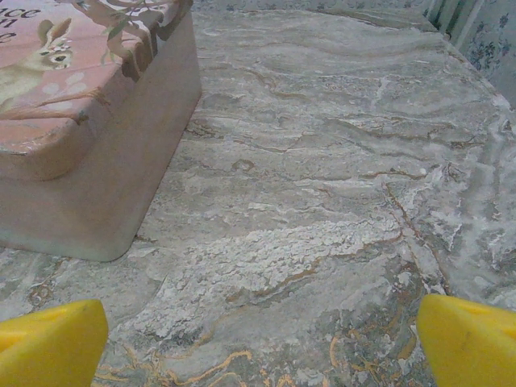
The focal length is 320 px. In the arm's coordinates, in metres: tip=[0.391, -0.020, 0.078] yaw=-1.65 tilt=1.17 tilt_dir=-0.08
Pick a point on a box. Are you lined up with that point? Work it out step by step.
Box: at (89, 136)
Going straight down, the gripper lands at: (261, 365)
Gap right in the picture ~ -0.069 m
Gap up in the picture ~ 0.066 m
Picture right, in the arm's axes = (cos(yaw), sin(yaw)) = (cos(-1.65), sin(-1.65)) = (-0.079, -0.997)
Picture up, in the arm's axes = (-sin(yaw), cos(yaw)) = (0.997, -0.079)
Move = gap right * picture right + gap up * picture up = -0.069 * (-0.079, -0.997) + 0.066 * (0.997, -0.079) = (0.071, 0.064) m
New position = tip + move = (0.391, -0.020) + (0.071, 0.064) = (0.462, 0.044) m
Distance to move = sqrt(0.071**2 + 0.064**2) = 0.096 m
Lined up (within 0.02 m)? 0.096 >= 0.02, so no
